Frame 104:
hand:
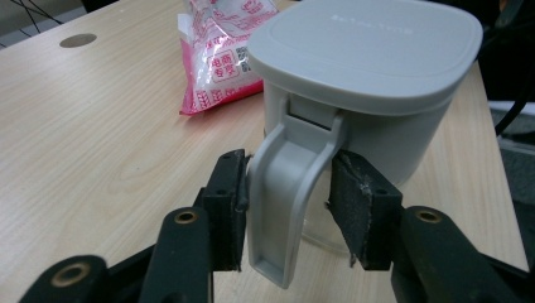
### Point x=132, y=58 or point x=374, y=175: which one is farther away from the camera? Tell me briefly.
Point x=132, y=58 is further.

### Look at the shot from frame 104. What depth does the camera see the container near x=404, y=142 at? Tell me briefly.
About 9.6 cm from the camera.

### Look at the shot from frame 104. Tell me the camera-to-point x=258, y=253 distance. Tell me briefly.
Approximately 10.6 cm.

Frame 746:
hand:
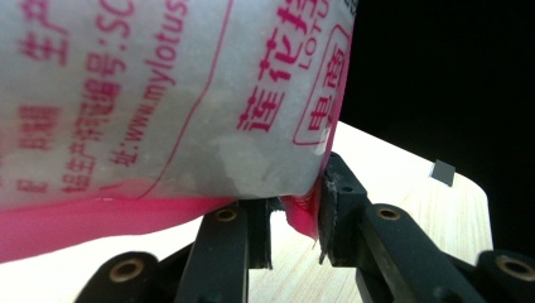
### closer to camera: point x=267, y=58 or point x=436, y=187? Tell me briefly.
Point x=267, y=58 is nearer the lens.

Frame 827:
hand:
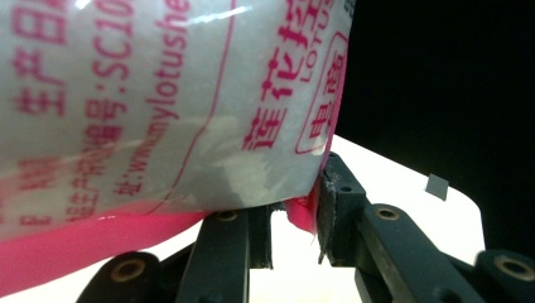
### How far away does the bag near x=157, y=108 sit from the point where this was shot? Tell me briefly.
4.4 cm.

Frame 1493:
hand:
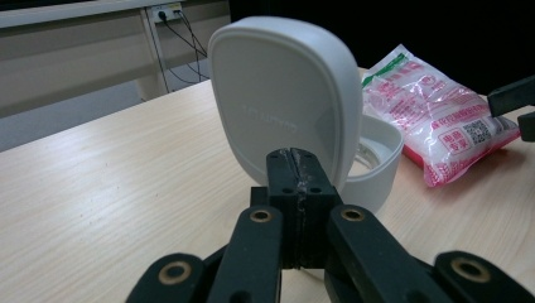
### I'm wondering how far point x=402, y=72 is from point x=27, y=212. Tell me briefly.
Somewhere around 47.8 cm.

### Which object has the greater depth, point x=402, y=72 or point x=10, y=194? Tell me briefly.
Point x=402, y=72 lies farther out.

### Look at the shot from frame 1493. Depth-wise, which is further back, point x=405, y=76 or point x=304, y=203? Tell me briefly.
Point x=405, y=76 is deeper.

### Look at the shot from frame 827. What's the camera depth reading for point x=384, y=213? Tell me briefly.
I'd estimate 7.3 cm.

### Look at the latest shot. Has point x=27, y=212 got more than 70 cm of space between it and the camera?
nope

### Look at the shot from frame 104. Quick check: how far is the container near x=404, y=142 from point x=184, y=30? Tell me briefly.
That's roughly 25.9 cm.

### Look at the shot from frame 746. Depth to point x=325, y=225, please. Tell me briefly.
That's 8.3 cm.

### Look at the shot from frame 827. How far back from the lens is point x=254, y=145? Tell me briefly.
Its depth is about 6.0 cm.

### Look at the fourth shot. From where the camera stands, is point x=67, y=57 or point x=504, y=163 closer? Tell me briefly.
Point x=504, y=163 is closer.

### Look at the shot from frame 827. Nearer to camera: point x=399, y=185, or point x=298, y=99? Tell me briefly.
Point x=298, y=99 is closer.

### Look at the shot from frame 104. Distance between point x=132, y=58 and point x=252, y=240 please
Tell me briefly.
Roughly 33.1 cm in a straight line.

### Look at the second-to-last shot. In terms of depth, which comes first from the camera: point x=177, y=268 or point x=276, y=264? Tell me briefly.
It's point x=177, y=268.

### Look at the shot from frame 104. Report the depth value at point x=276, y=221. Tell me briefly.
The depth is 9.5 cm.

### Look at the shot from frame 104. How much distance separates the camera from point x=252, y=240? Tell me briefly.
Close to 9.9 cm.

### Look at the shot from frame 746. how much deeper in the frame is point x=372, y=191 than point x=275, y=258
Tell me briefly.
Looks like 7.8 cm.

